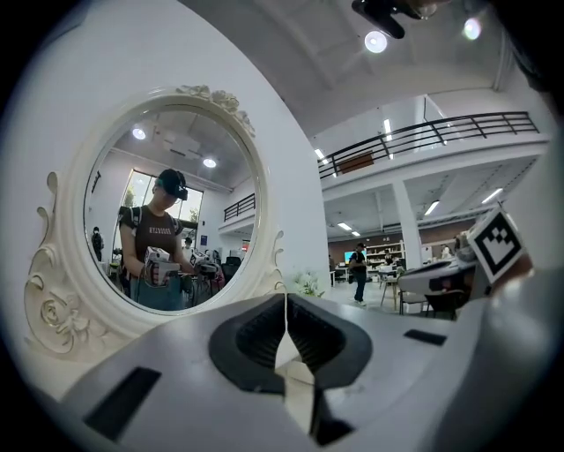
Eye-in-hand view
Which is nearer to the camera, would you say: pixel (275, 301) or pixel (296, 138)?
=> Pixel (275, 301) sits closer.
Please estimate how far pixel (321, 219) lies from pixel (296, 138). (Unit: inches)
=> Somewhere around 24.1 inches.
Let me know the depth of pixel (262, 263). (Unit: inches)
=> 14.5 inches.
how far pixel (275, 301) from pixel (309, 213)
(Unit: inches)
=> Just about 27.6 inches.
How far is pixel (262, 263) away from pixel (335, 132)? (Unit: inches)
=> Straight line: 189.2 inches.
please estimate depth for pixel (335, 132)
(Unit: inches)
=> That's 141.4 inches.
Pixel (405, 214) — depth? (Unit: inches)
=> Roughly 75.4 inches from the viewpoint.
